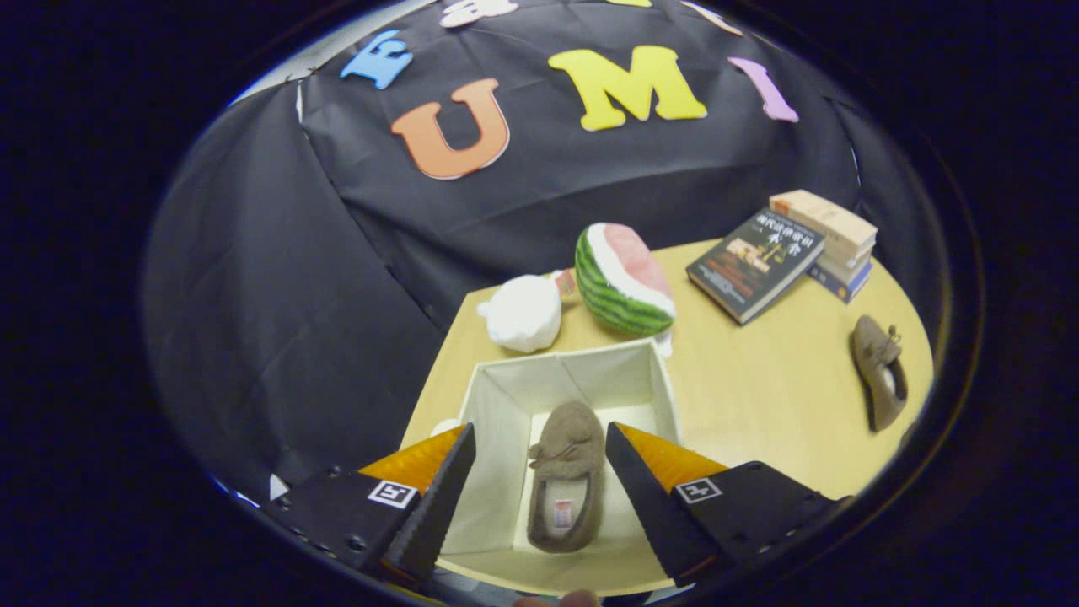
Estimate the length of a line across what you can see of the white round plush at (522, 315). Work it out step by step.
Actual span ~ 14.3 cm
Opposite edges: (488, 329), (560, 300)
Span in pixels = sqrt((560 - 488)**2 + (329 - 300)**2) = 78 px
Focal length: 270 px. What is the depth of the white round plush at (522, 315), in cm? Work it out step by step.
Depth = focal length * actual span / span in pixels = 270 * 14.3 / 78 = 49.5 cm
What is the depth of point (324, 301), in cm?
60.1
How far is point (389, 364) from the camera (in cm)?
79.9
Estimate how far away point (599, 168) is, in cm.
59.3
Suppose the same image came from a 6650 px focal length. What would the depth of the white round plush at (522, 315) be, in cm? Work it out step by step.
Depth = focal length * actual span / span in pixels = 6650 * 14.3 / 78 = 1219.2 cm
